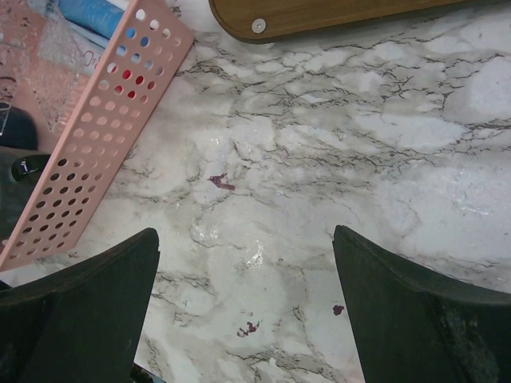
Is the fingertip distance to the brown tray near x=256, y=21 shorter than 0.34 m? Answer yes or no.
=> yes
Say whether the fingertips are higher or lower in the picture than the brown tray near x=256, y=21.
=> lower
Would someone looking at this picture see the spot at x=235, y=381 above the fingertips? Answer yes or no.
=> no
